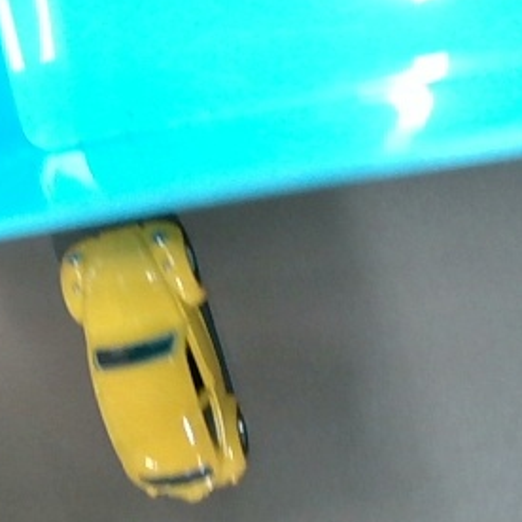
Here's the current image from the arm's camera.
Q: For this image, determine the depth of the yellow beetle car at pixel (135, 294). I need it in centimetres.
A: Looks like 24.8 cm.
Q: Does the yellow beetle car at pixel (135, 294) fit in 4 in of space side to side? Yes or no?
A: Yes.
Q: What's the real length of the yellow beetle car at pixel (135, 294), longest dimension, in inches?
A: Roughly 4.0 in at its longest.
